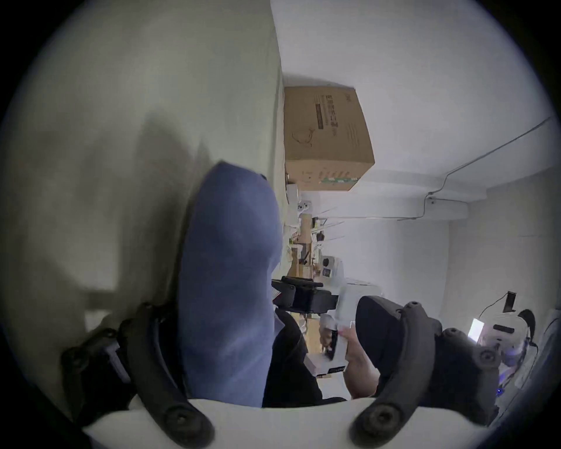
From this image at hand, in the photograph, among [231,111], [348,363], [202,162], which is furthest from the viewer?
[348,363]

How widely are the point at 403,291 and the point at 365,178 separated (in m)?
2.65

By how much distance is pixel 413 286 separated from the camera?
9.166 ft

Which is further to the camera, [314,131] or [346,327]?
[314,131]

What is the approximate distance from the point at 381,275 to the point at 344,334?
340.8 centimetres

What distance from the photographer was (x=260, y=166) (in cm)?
26.8

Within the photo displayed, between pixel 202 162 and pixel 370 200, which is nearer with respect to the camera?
pixel 202 162

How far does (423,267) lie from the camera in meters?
2.80

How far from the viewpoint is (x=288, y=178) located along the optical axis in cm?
101.7

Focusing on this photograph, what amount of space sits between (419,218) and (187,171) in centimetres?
421.5

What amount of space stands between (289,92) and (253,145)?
3.199 ft

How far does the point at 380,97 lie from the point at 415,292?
3913 millimetres

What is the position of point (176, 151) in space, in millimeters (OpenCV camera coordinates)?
(-55, -39, 70)

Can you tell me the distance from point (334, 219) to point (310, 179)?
7.554 feet

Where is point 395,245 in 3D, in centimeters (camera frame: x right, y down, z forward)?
(241.5, 43.4, 296.4)

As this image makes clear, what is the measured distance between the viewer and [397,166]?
1793mm

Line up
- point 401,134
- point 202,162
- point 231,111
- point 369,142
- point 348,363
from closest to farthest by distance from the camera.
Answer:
point 202,162, point 231,111, point 348,363, point 369,142, point 401,134

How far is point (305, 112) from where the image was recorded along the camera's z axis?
2.692ft

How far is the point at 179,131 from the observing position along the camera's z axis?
0.07 metres

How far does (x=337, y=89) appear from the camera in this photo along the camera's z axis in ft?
2.70

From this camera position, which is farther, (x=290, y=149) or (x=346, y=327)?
(x=290, y=149)

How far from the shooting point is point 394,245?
2.96 meters

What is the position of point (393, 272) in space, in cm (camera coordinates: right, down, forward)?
(237.1, 100.1, 290.5)
